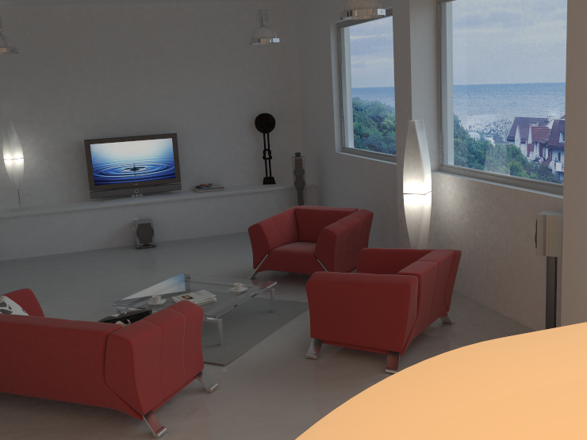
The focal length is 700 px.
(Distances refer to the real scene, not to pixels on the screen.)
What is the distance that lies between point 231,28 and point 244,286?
546 centimetres

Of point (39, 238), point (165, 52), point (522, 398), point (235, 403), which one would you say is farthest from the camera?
point (165, 52)

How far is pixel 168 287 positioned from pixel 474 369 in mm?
6051

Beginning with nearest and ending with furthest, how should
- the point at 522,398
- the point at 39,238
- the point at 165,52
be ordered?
the point at 522,398
the point at 39,238
the point at 165,52

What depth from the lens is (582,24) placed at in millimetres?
4848

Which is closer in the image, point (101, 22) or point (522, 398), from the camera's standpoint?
point (522, 398)

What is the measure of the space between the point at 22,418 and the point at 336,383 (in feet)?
7.38

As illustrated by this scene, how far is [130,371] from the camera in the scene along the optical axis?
444cm

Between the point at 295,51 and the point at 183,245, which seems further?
the point at 295,51

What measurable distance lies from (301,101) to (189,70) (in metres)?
1.86

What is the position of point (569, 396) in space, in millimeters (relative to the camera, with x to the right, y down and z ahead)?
(396, 254, 1006)

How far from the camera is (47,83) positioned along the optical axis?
1024 cm

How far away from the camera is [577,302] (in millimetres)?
5205

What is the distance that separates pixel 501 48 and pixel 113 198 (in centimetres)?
644

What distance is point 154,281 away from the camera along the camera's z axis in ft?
27.3

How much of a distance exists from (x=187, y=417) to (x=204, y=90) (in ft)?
23.1

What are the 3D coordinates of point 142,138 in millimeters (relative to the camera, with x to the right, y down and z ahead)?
(-2261, -1222, 10535)

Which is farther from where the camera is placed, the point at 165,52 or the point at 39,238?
the point at 165,52

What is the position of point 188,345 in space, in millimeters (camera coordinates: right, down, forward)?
(-758, 903, 5064)

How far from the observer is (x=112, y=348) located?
174 inches

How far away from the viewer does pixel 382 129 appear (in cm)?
887

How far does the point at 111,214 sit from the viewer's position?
33.6 feet

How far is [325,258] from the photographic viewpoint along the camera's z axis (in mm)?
7512
